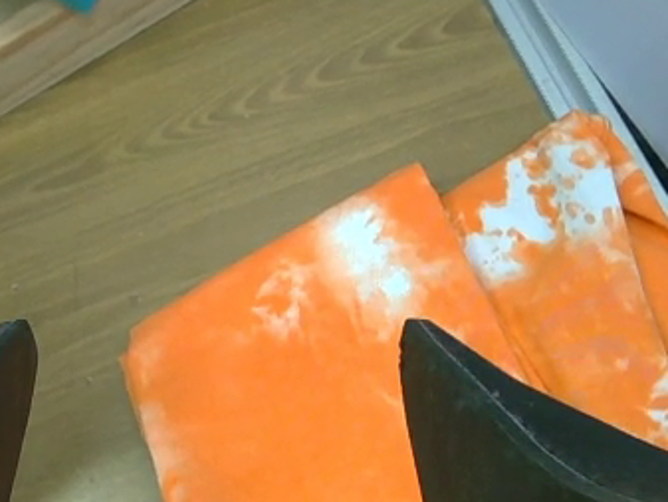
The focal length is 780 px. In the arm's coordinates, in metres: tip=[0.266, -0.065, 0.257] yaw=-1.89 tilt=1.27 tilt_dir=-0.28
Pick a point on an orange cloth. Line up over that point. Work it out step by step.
Orange cloth: pixel (559, 272)
Going straight down, the gripper lands at: (290, 465)
Error right in the image ~ 0.124 m
Error up in the image ~ 0.079 m
Image right, in the arm's axes = (cos(yaw), sin(yaw)) = (cos(-1.89), sin(-1.89)) = (-0.314, -0.949)
Image up, in the arm's axes = (-sin(yaw), cos(yaw)) = (0.949, -0.314)
Move = error right * image right + error up * image up = 0.124 * (-0.314, -0.949) + 0.079 * (0.949, -0.314) = (0.036, -0.142) m
Goal = tip + move = (0.266, -0.065) + (0.036, -0.142) = (0.302, -0.207) m
Length of the move = sqrt(0.036**2 + (-0.142)**2) = 0.146 m
Lined up before moving (within 0.02 m)? 0.146 >= 0.02, so no
